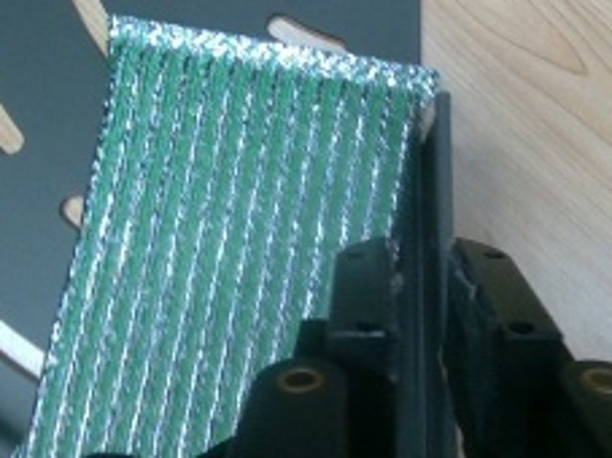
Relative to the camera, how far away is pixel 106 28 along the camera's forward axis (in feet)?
0.607

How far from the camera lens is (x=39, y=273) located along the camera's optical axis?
0.565 feet

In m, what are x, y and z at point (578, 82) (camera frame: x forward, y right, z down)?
(0.176, 0.084, -0.045)

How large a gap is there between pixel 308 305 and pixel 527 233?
8.1 centimetres

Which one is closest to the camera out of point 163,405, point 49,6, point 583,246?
point 163,405

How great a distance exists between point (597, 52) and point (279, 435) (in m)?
0.167

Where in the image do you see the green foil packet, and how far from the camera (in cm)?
[219,235], 12.7 cm

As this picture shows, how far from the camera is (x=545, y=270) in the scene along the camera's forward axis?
0.544ft

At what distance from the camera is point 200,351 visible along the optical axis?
12.2 centimetres

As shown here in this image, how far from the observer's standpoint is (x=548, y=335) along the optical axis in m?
0.072

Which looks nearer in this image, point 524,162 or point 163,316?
point 163,316

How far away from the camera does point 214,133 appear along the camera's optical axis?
5.16 inches

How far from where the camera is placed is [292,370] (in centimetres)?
7.3

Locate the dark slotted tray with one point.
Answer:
(438, 211)

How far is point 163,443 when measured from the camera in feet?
0.387

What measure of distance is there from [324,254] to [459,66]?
3.47 inches

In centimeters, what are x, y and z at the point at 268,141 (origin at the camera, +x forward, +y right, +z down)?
(13.0, -0.8, -1.9)

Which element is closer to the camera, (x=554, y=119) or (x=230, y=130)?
(x=230, y=130)

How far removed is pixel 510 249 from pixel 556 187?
0.024m
